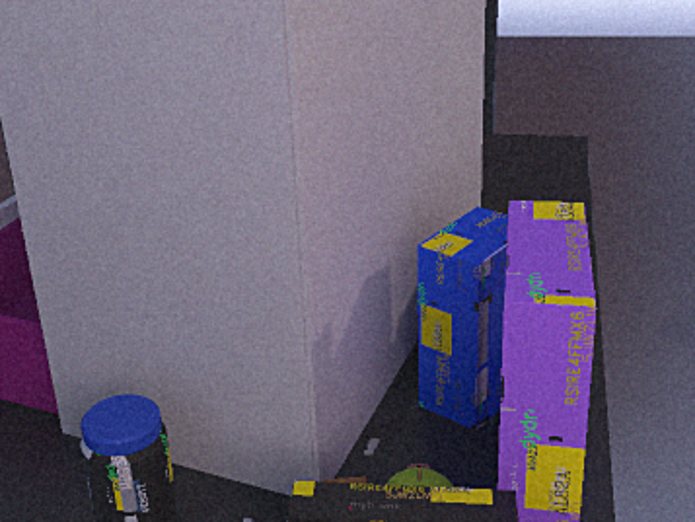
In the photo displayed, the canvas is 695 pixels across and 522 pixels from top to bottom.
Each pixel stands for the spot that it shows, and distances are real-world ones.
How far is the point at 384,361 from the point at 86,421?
29.1 centimetres

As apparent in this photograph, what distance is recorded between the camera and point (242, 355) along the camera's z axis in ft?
2.48

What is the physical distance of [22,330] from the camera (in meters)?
0.86

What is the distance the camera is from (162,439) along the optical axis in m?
0.75

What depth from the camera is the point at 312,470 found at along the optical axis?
30.89 inches

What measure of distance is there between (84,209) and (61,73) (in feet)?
0.37

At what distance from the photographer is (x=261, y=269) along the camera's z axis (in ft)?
2.33

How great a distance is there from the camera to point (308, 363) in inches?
29.16

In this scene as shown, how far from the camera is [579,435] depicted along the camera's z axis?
68.5 centimetres

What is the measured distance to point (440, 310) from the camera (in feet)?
2.77

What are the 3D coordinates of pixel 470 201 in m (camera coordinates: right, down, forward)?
(0.142, -0.069, 1.137)

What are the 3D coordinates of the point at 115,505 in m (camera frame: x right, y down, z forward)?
(-0.178, 0.188, 0.745)

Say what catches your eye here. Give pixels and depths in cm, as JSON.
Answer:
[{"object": "jar", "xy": [127, 466], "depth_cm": 72.9}, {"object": "box", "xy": [462, 318], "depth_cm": 83.2}]
